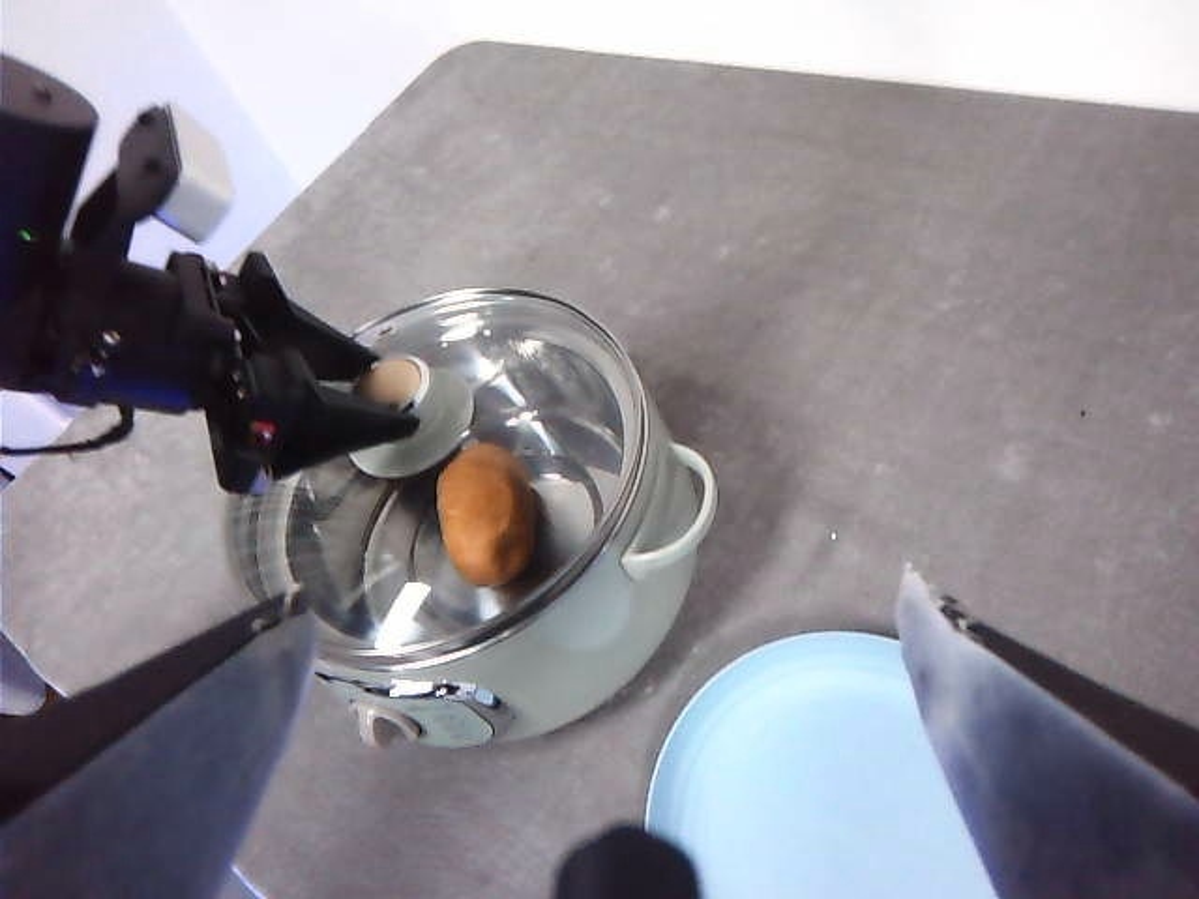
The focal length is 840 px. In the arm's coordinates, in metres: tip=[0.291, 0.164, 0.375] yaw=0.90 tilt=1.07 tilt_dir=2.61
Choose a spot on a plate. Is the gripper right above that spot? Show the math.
Plate: pixel (797, 785)
Going straight down, the gripper lands: below the image
Gap right in the image: about 0.015 m
Gap up in the image: about 0.079 m
Image right, in the arm's axes = (cos(yaw), sin(yaw)) = (cos(0.90), sin(0.90)) = (0.622, 0.783)
Image up, in the arm's axes = (-sin(yaw), cos(yaw)) = (-0.783, 0.622)
Move = gap right * image right + gap up * image up = 0.015 * (0.622, 0.783) + 0.079 * (-0.783, 0.622) = (-0.053, 0.061) m
New position = tip + move = (0.291, 0.164) + (-0.053, 0.061) = (0.238, 0.225) m
Length of the move = sqrt((-0.053)^2 + 0.061^2) = 0.081 m
Lined up (within 0.02 m)? 0.081 >= 0.02, so no
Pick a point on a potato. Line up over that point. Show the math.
Potato: pixel (484, 495)
Going straight down, the gripper lands: below the image
Gap right in the image: about -0.136 m
Gap up in the image: about 0.218 m
Image right, in the arm's axes = (cos(yaw), sin(yaw)) = (cos(0.90), sin(0.90)) = (0.622, 0.783)
Image up, in the arm's axes = (-sin(yaw), cos(yaw)) = (-0.783, 0.622)
Move = gap right * image right + gap up * image up = -0.136 * (0.622, 0.783) + 0.218 * (-0.783, 0.622) = (-0.255, 0.029) m
New position = tip + move = (0.291, 0.164) + (-0.255, 0.029) = (0.036, 0.193) m
Length of the move = sqrt((-0.255)^2 + 0.029^2) = 0.257 m
Already lined up (within 0.02 m)? 0.257 >= 0.02, so no
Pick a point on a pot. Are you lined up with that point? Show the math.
Pot: pixel (439, 660)
Going straight down, the gripper lands: below the image
Gap right in the image: about -0.139 m
Gap up in the image: about 0.109 m
Image right, in the arm's axes = (cos(yaw), sin(yaw)) = (cos(0.90), sin(0.90)) = (0.622, 0.783)
Image up, in the arm's axes = (-sin(yaw), cos(yaw)) = (-0.783, 0.622)
Move = gap right * image right + gap up * image up = -0.139 * (0.622, 0.783) + 0.109 * (-0.783, 0.622) = (-0.172, -0.041) m
New position = tip + move = (0.291, 0.164) + (-0.172, -0.041) = (0.119, 0.123) m
Length of the move = sqrt((-0.172)^2 + (-0.041)^2) = 0.177 m
Lined up (within 0.02 m)? 0.177 >= 0.02, so no
